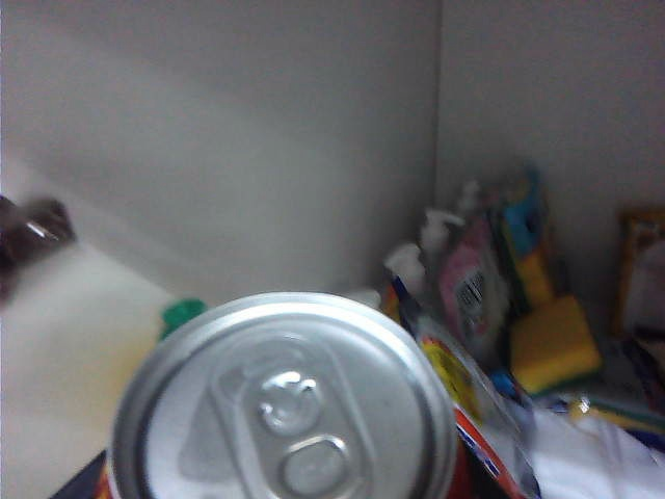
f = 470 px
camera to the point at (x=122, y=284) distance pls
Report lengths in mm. 211 mm
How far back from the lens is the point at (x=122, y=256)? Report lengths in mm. 208 mm
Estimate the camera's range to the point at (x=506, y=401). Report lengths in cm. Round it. 42 cm
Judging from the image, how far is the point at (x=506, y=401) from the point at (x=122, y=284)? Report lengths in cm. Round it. 35 cm
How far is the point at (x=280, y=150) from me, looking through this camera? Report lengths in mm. 313 mm
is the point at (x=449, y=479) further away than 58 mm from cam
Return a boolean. true
